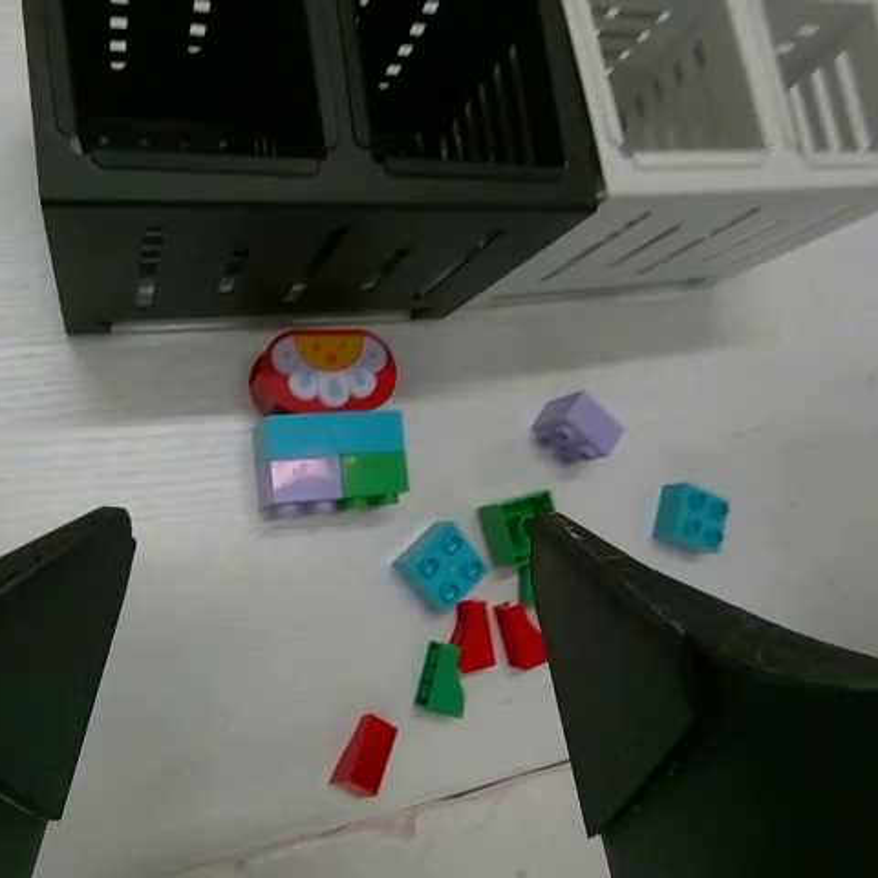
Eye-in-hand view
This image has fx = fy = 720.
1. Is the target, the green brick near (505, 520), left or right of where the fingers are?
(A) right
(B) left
(A) right
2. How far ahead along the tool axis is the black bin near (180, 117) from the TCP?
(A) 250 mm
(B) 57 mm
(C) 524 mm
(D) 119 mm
(A) 250 mm
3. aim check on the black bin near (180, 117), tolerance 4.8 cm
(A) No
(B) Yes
(A) No
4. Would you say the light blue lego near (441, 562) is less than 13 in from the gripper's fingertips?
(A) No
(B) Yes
(B) Yes
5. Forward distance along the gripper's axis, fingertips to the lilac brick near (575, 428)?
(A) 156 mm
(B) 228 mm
(A) 156 mm
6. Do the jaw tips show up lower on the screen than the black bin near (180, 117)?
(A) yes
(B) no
(A) yes
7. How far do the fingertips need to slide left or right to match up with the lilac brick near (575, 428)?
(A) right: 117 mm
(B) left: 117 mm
(A) right: 117 mm
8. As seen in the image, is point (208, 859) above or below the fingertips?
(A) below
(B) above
(A) below
